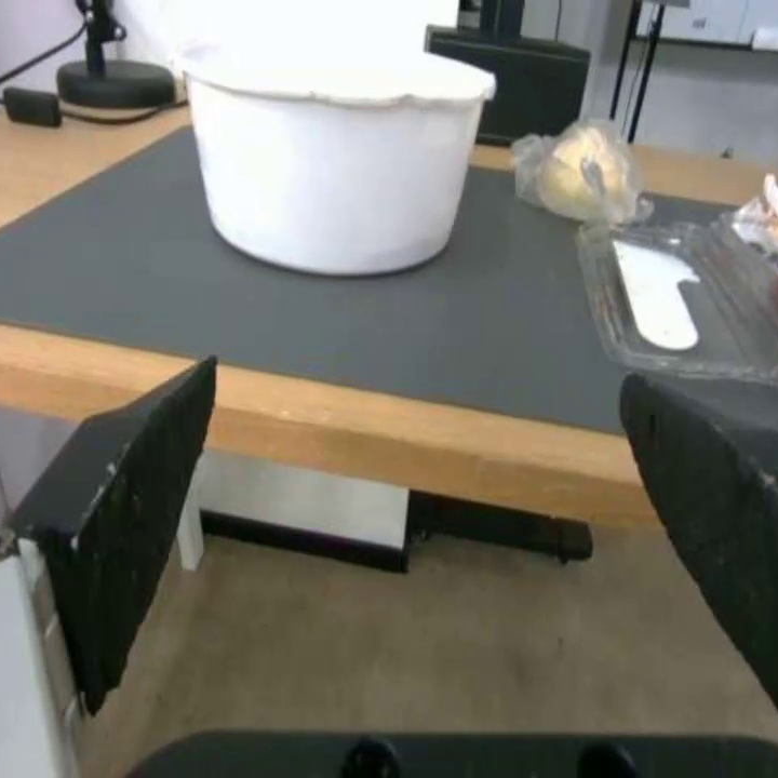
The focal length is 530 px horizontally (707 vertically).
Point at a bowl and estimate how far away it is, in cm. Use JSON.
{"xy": [339, 162], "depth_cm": 30.3}
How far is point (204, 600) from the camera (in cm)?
113.1
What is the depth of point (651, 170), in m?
0.684
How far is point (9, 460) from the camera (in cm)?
112.9
